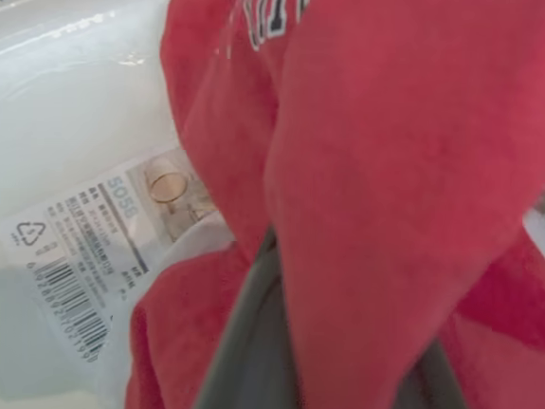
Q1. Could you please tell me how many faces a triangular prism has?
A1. A triangular prism has five faces.

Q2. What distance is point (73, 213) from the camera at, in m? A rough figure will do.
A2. 0.17

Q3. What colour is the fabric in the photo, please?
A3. The fabric is red.

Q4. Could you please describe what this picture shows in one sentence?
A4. A piece of red fabric with some pale lettering is seen close up, held by or hanging over dark gripper fingers, with a pale, glossy surface bearing a printed barcode label behind it.

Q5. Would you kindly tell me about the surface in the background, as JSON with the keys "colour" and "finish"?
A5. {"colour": "whitish", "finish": "glossy"}

